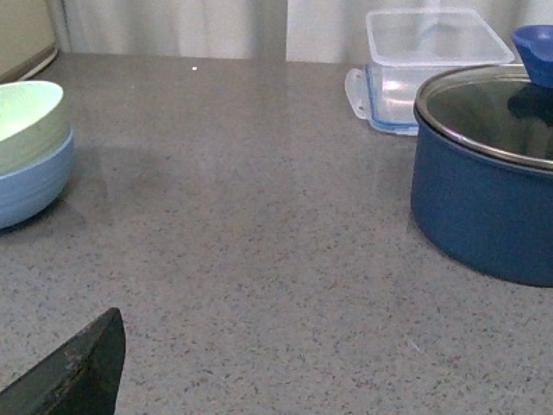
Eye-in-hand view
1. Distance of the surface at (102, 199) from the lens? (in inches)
Looks like 17.1 in.
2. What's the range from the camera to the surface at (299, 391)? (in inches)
Close to 10.7 in.
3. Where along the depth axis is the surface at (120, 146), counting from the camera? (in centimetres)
Somewhere near 51.8 cm.
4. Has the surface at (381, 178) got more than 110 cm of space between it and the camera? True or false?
False
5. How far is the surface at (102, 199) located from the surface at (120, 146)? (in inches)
That's roughly 3.9 in.
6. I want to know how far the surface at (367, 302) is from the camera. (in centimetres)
Around 32.5 cm.
